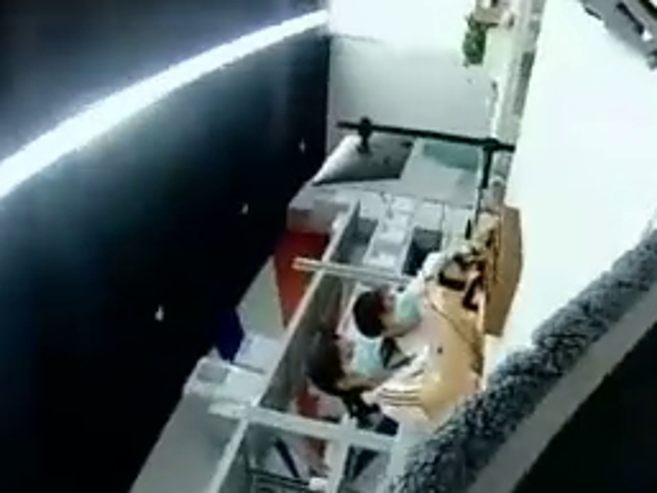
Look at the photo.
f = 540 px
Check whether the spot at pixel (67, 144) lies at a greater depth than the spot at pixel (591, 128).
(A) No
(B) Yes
(B)
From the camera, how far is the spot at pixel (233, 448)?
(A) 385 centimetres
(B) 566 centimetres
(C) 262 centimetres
(C)
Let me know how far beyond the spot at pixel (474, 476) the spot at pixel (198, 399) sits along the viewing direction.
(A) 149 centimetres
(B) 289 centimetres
(B)
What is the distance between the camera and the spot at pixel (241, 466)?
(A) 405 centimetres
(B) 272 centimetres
(B)
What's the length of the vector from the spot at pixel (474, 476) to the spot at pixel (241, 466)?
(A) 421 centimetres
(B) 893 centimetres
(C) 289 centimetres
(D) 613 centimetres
(C)
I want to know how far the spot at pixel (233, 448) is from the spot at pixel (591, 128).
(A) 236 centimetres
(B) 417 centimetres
(A)
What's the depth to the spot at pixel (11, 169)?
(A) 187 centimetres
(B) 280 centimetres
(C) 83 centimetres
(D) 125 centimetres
(A)
